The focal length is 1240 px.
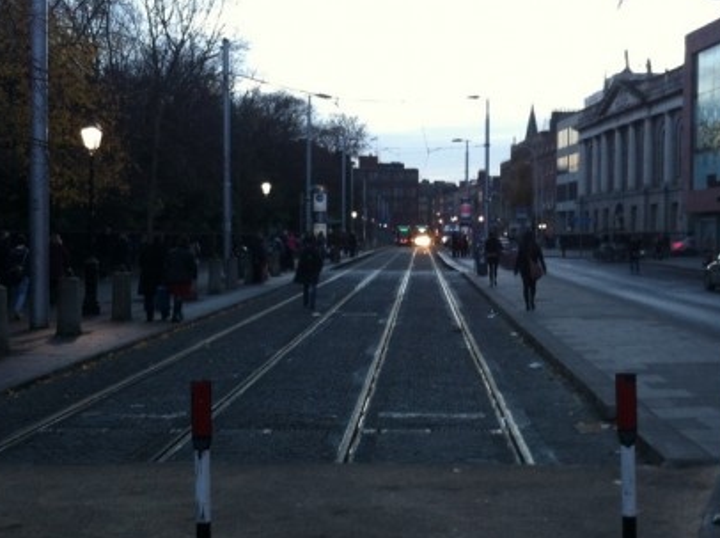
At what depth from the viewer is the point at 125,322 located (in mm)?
24575

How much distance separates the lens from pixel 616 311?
87.0ft

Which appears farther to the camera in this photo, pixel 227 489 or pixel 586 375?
pixel 586 375

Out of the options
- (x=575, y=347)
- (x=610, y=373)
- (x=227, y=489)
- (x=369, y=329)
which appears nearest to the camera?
(x=227, y=489)

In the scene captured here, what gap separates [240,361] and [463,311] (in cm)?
1176

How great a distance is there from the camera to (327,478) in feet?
29.3

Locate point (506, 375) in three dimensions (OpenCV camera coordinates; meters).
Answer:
(1.88, 1.37, 15.88)

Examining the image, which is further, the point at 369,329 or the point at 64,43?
the point at 64,43

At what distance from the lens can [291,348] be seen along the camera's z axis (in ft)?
64.4

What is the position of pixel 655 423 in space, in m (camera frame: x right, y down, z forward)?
(2.60, 1.36, 10.84)

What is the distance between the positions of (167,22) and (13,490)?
33212mm

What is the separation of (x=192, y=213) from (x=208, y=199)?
1.00 meters

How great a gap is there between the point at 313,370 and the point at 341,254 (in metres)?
63.5

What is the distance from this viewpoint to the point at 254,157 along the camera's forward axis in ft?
217

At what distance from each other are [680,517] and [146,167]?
3593cm

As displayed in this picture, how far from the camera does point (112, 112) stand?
106ft

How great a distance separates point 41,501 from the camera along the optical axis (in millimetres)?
8449

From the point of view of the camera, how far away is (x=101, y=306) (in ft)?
98.6

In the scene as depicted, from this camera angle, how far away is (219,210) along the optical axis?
61.0 meters

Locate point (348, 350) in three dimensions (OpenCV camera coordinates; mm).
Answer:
(-174, 1263, 19349)

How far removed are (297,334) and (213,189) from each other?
34096mm

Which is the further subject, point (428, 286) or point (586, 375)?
point (428, 286)

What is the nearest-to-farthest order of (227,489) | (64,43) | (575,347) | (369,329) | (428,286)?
(227,489), (575,347), (369,329), (64,43), (428,286)
